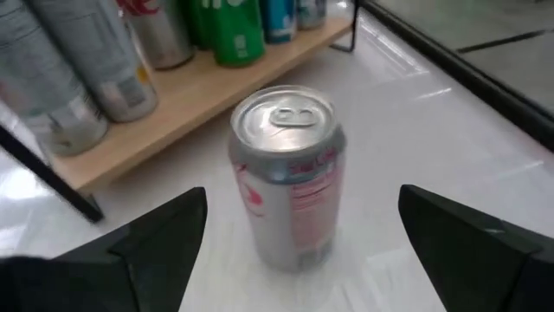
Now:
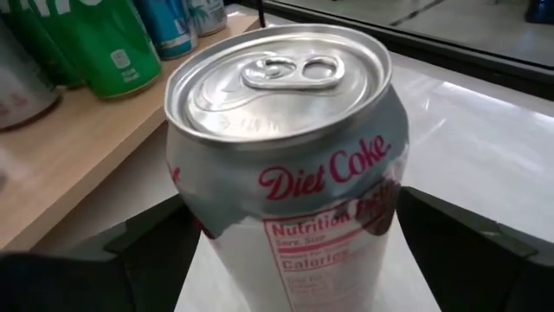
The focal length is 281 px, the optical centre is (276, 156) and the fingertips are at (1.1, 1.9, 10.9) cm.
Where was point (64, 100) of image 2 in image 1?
[196, 56]
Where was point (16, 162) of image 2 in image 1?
[163, 94]
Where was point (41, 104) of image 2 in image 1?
[183, 56]
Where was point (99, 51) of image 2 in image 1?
[229, 34]
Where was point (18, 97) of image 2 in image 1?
[171, 48]
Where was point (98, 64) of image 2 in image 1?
[225, 42]
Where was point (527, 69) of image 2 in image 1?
out of view
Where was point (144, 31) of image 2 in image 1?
[260, 25]
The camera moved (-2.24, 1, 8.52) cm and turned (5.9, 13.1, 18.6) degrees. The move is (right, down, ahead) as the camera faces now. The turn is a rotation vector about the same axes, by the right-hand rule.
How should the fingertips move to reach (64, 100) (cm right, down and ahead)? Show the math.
Same point in image 1: (196, 56)
Lens distortion: small
With the camera's turn undone = (196, 56) rotated by (-5.9, -13.1, -18.6) degrees = (98, 122)
Disparity in x = 98 − 64 = 34 px
Pixels from centre = 98 − 276 = -178 px
Depth = (focal length × move right − pixels from centre × move ahead) / disparity = (281 × (-2.24) − (-178) × 8.52) / 34 = (-629.44 − (-1516.56)) / 34 = 887.12 / 34 = 26.1 cm
Right of the camera ≈ -19.9 cm
Down from the camera ≈ -5.3 cm
From the fingertips = (right, down, depth) − fingertips = (-19.9, -5.3, 26.1) − (1.1, 1.9, 10.9) = (-21.0, -7.2, 15.2) cm
If I closed now, would that point be between the fingertips? no
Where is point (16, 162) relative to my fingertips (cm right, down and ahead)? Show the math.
Same point in image 1: (163, 94)
Lens distortion: small
With the camera's turn undone = (163, 94) rotated by (-5.9, -13.1, -18.6) degrees = (70, 172)
Disparity in x = 70 − 16 = 54 px
Pixels from centre = 70 − 276 = -206 px
Depth = (focal length × move right − pixels from centre × move ahead) / disparity = (281 × (-2.24) − (-206) × 8.52) / 54 = (-629.44 − (-1755.12)) / 54 = 1125.68 / 54 = 20.8 cm
Right of the camera ≈ -19.4 cm
Down from the camera ≈ 0.5 cm
From the fingertips = (right, down, depth) − fingertips = (-19.4, 0.5, 20.8) − (1.1, 1.9, 10.9) = (-20.5, -1.4, 9.9) cm
If I closed now, would that point be between the fingertips? no
